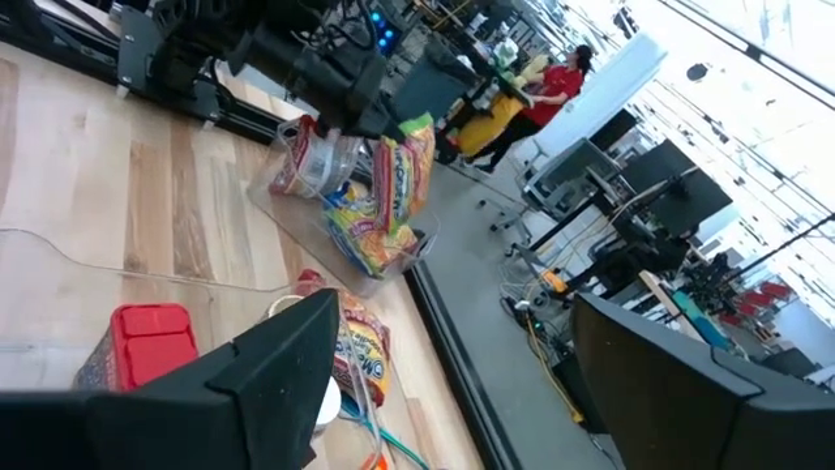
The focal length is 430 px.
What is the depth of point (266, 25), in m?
0.445
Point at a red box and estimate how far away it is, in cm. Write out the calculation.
Location: (146, 346)
Opposite edges: (95, 347), (196, 347)
Size in pixels = 196 − 95 = 101 px
Actual size ≈ 6.6 cm
Depth = focal length × actual size / size in pixels = 430 × 6.6 / 101 = 28.1 cm
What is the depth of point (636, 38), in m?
4.501
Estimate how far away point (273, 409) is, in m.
0.069
